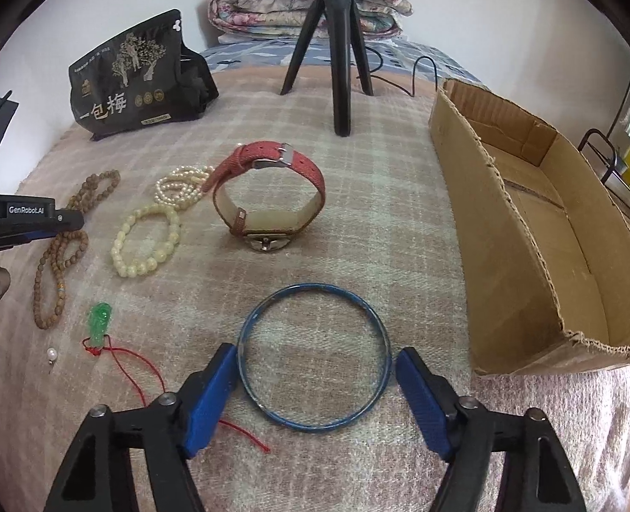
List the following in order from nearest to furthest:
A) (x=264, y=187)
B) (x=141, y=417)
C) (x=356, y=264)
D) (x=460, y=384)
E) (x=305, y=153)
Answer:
(x=141, y=417), (x=460, y=384), (x=356, y=264), (x=264, y=187), (x=305, y=153)

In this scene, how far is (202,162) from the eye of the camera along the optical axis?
0.196m

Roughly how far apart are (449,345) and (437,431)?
6.0 centimetres

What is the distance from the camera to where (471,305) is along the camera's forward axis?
0.116m

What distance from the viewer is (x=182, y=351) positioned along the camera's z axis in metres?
0.109

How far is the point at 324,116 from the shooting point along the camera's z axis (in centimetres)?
24.5

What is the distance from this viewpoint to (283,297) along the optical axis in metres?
0.126

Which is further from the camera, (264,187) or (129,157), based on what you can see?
(129,157)

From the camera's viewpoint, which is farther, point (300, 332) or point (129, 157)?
point (129, 157)

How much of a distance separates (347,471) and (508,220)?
4.74 inches

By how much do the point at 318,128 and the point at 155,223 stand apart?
0.165 metres

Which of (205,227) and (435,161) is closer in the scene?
(205,227)

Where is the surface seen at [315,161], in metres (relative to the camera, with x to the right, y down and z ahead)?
(0.000, -0.073, 0.192)

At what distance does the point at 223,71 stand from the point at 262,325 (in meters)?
0.477

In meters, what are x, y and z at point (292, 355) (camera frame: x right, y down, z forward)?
(-0.010, 0.044, 0.110)

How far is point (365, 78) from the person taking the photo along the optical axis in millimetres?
278

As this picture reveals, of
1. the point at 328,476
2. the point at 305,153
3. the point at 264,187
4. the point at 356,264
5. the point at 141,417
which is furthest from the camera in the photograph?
the point at 305,153

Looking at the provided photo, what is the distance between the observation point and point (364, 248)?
14.5 centimetres

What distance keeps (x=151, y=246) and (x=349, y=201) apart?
13.2 centimetres

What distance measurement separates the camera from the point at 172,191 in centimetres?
17.6

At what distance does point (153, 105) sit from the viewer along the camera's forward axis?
0.232 m

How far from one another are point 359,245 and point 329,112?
18.2 centimetres

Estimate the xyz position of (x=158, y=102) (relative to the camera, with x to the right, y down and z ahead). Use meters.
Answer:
(-0.182, -0.186, 0.229)
